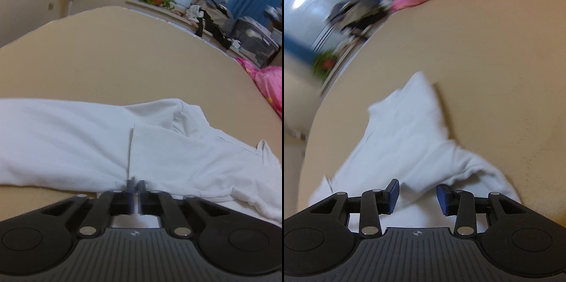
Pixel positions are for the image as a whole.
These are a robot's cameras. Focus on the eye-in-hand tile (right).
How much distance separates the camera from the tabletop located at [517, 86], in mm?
151
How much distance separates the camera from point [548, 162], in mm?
106
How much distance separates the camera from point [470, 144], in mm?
160
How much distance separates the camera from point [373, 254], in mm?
43
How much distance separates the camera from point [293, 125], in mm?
1636
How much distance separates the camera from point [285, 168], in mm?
1407
